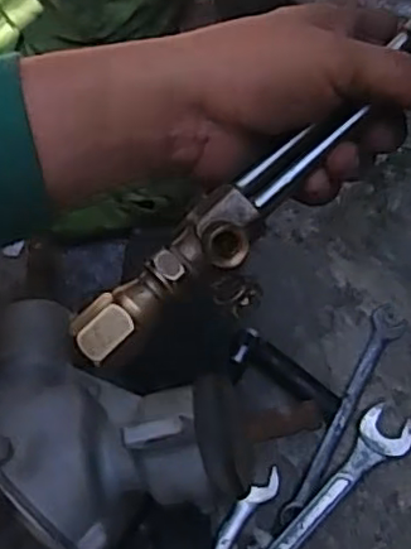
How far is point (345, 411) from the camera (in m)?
0.501
